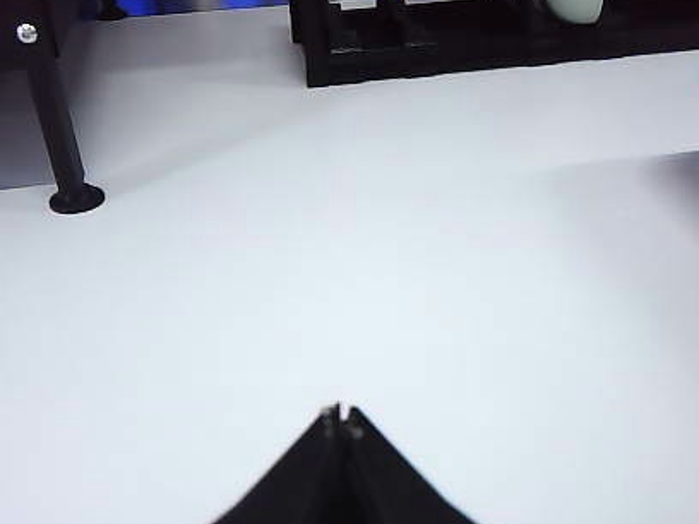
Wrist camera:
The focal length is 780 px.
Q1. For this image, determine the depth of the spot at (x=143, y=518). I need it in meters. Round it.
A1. 0.24

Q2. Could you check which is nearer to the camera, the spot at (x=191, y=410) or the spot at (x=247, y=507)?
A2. spot at (x=247, y=507)

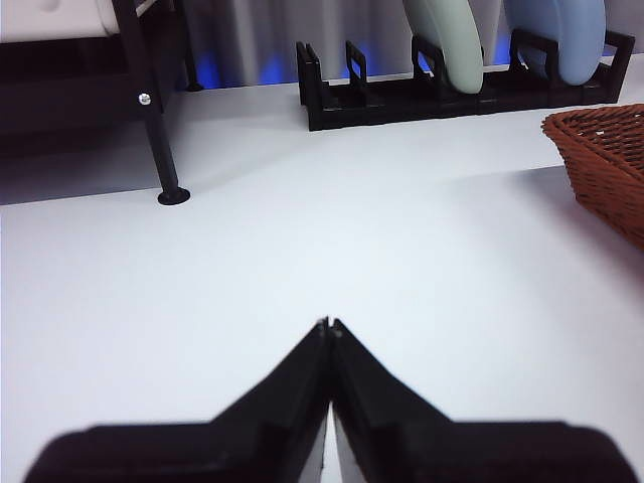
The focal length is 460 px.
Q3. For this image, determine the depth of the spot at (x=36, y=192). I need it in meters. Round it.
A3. 0.44

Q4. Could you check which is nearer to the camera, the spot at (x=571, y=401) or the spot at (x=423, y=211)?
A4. spot at (x=571, y=401)

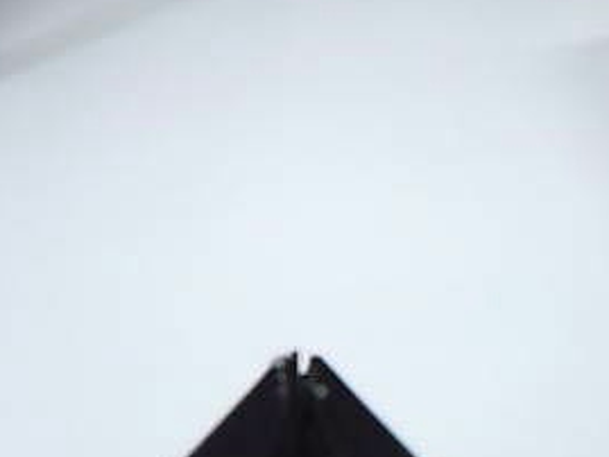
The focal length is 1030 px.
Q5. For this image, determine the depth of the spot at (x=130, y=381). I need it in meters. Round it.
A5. 0.28

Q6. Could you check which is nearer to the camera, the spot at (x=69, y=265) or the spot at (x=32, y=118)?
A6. spot at (x=69, y=265)

